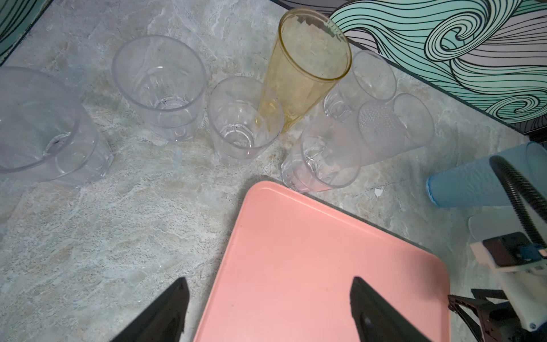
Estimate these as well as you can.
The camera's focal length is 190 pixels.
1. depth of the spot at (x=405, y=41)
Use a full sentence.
In camera coordinates, the spot at (x=405, y=41) has a depth of 451 mm.
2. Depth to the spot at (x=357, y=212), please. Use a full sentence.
From where the picture was taken, the spot at (x=357, y=212) is about 327 mm away.
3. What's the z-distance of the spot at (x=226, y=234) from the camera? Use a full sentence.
The spot at (x=226, y=234) lies at roughly 255 mm from the camera.
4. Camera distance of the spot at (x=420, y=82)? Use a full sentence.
The distance from the camera to the spot at (x=420, y=82) comes out to 477 mm.
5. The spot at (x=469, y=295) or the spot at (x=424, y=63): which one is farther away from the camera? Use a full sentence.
Comparing how far the spot at (x=469, y=295) and the spot at (x=424, y=63) are from the camera, the farther is the spot at (x=424, y=63).
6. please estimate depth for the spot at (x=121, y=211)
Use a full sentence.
Measured from the camera, the spot at (x=121, y=211) is 227 mm away.
